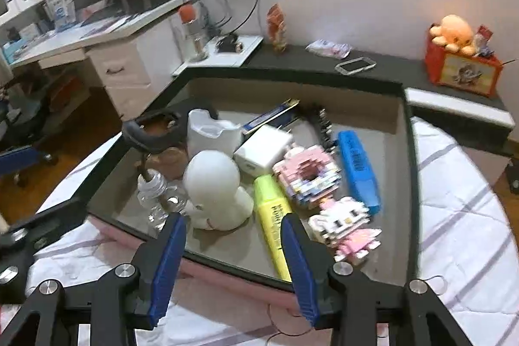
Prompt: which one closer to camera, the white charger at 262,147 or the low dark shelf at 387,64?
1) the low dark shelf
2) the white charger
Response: 2) the white charger

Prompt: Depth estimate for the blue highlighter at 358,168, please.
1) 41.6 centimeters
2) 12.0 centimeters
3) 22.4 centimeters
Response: 3) 22.4 centimeters

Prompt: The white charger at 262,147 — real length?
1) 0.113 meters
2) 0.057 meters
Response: 2) 0.057 meters

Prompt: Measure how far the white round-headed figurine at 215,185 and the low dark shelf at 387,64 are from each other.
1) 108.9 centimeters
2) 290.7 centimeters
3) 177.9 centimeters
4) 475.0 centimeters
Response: 1) 108.9 centimeters

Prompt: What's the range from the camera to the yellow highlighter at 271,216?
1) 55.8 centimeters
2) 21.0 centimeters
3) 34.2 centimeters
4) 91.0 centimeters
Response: 2) 21.0 centimeters

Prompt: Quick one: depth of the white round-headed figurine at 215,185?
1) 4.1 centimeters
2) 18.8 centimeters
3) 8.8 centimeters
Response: 2) 18.8 centimeters

